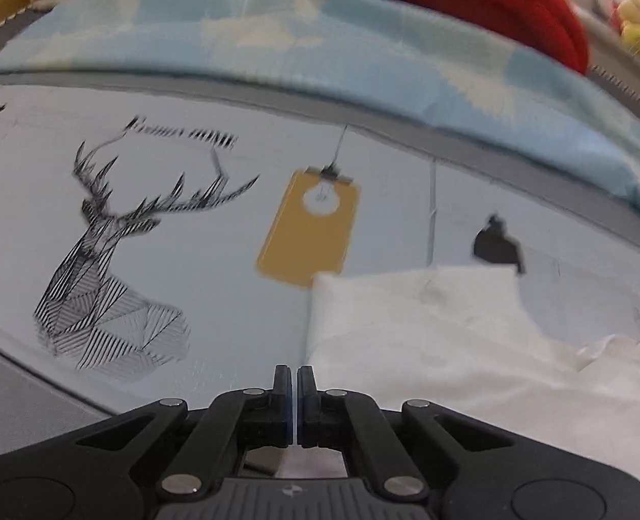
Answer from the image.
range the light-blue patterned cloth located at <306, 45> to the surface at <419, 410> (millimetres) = 464
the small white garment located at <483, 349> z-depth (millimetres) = 233
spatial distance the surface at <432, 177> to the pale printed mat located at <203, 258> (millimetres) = 225
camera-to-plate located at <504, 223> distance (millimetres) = can't see any plate
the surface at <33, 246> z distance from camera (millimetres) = 243
